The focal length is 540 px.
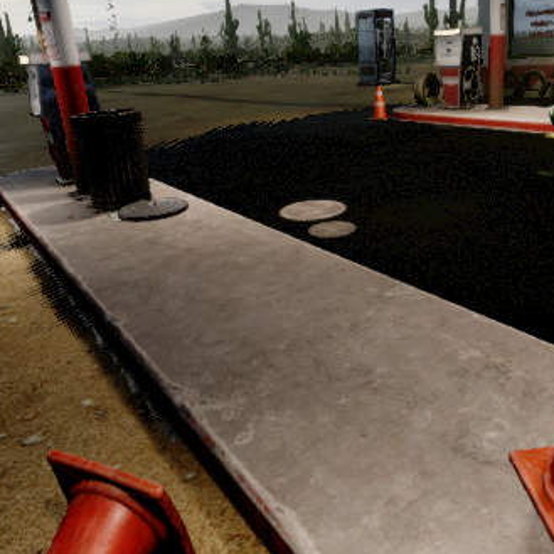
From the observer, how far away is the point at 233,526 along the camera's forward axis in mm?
2024

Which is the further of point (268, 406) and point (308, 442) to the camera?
point (268, 406)

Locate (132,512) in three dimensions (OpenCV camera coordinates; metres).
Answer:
(-0.41, 0.67, 1.74)

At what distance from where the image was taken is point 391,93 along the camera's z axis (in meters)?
16.1

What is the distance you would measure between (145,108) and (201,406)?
52.2 ft

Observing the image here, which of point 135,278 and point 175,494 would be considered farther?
point 135,278

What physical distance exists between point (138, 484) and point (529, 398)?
1451mm

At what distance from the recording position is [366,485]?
1.85 metres

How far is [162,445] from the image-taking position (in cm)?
248

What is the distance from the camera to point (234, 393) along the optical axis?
2.41 metres

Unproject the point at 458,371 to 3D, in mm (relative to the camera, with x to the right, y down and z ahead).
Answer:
(794, 398, 2331)

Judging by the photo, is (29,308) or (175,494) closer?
(175,494)

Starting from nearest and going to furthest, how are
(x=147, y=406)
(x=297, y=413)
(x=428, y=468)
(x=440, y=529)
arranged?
1. (x=440, y=529)
2. (x=428, y=468)
3. (x=297, y=413)
4. (x=147, y=406)

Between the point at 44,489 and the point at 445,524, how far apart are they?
1.50 meters

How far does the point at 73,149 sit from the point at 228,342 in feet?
13.0

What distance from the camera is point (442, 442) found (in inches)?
77.6

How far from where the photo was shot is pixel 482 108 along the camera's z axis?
32.4 feet

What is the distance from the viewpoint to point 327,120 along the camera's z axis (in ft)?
38.2

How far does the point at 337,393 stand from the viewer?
7.59ft

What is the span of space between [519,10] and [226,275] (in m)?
12.5

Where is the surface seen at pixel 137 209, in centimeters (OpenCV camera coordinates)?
(-126, -65, 510)

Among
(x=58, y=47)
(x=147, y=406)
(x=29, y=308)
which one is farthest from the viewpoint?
(x=58, y=47)

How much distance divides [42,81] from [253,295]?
4.35 meters
